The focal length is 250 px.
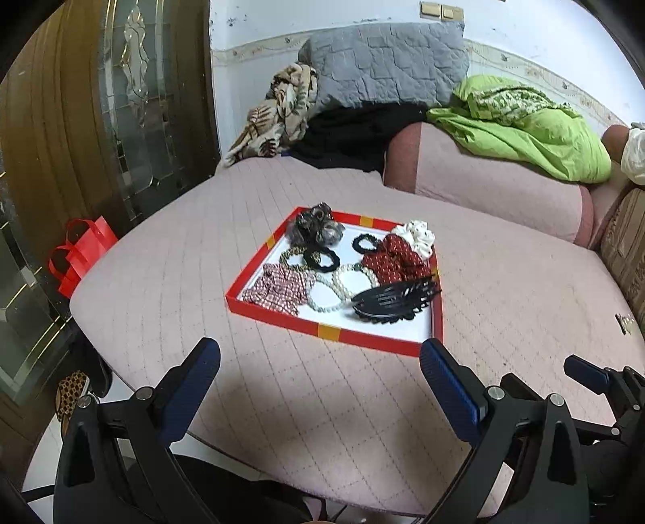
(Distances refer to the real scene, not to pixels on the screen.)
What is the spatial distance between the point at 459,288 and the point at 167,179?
3.738 ft

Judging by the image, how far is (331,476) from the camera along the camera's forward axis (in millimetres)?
170

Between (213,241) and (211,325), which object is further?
(213,241)

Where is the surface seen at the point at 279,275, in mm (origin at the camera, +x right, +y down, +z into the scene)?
(-53, 7, 316)

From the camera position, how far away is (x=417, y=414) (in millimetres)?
206

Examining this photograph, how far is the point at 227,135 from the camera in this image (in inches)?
43.12

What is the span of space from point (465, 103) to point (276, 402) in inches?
36.38

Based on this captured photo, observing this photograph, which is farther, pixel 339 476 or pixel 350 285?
pixel 350 285

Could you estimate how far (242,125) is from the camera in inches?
42.91

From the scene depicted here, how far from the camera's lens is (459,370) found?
78mm

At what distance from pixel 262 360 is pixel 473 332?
277 mm

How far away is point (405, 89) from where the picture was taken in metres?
0.630

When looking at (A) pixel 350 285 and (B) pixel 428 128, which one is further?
(B) pixel 428 128

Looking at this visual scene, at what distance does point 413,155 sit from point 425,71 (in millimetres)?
332

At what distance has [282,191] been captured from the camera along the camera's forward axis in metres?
0.621

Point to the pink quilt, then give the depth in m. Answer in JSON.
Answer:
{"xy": [161, 290], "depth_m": 0.337}

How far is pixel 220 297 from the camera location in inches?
12.99

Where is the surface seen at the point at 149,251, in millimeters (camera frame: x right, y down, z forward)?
(-357, -38, 426)
